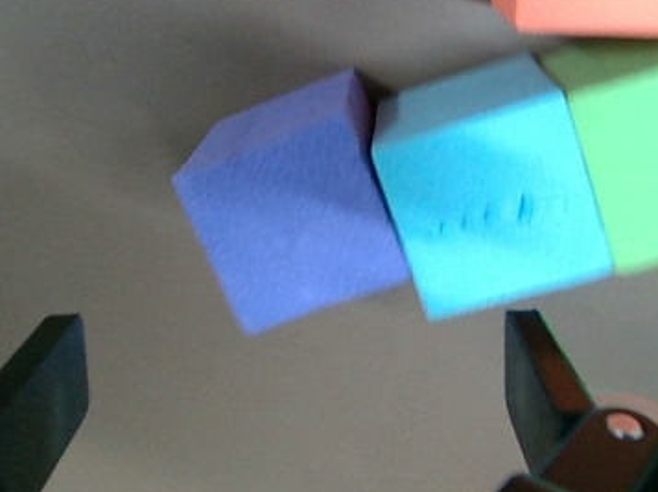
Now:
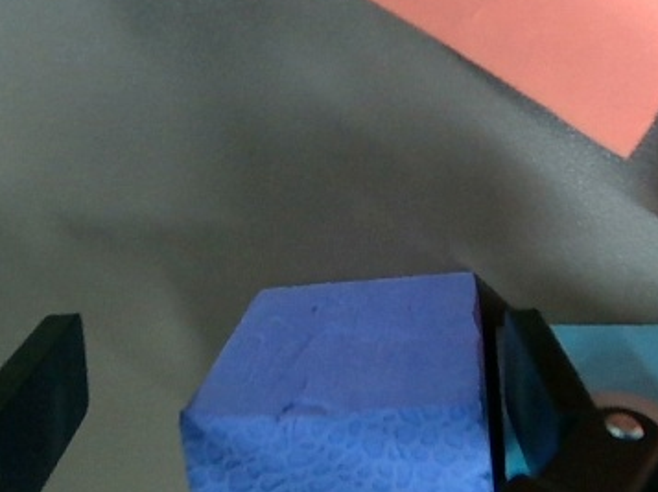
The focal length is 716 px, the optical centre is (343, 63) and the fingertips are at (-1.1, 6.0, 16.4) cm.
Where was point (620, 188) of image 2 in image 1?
out of view
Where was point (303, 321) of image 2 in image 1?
[244, 123]
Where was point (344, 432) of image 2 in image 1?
[270, 155]
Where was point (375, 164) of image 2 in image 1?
[268, 15]
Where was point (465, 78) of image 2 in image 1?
out of view
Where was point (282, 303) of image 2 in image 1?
[231, 121]
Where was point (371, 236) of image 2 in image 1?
[280, 66]
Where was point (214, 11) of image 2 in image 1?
out of view
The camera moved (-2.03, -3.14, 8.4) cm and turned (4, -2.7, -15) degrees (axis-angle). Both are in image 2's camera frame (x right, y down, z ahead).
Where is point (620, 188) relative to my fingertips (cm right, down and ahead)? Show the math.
Match in image 1: out of view, so can't triangulate
Depth ~ 17.8 cm
Right of the camera = (x - centre x) * depth / focal length = (620 - 343) * 17.8 / 716 = 6.9 cm
Down from the camera = (y - centre y) * depth / focal length = (188 - 63) * 17.8 / 716 = 3.1 cm
From the fingertips = (right, down, depth) - fingertips = (6.9, 3.1, 17.8) - (-1.1, 6.0, 16.4) = (8.0, -2.9, 1.4) cm
Between the fingers? no
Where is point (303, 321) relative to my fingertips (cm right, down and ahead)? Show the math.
Match in image 1: (244, 123)
Lens distortion: small
Without the rotation = (244, 123) rotated by (-4, 2.7, 15) degrees = (259, 149)
Parallax in y = 149 - 321 = -172 px
Pixels from centre = 149 - 63 = 86 px
Depth = (focal length * move down - pixels from centre * move ahead) / parallax = (716 * (-3.14) - 86 * 8.4) / (-172) = (-2248.24 - 722.4) / (-172) = -2970.64 / (-172) = 17.3 cm
Right of the camera = (x - centre x) * depth / focal length = (303 - 343) * 17.3 / 716 = -1.0 cm
Down from the camera = (y - centre y) * depth / focal length = (321 - 63) * 17.3 / 716 = 6.2 cm
From the fingertips = (right, down, depth) - fingertips = (-1.0, 6.2, 17.3) - (-1.1, 6.0, 16.4) = (0.1, 0.2, 0.9) cm
Between the fingers? maybe
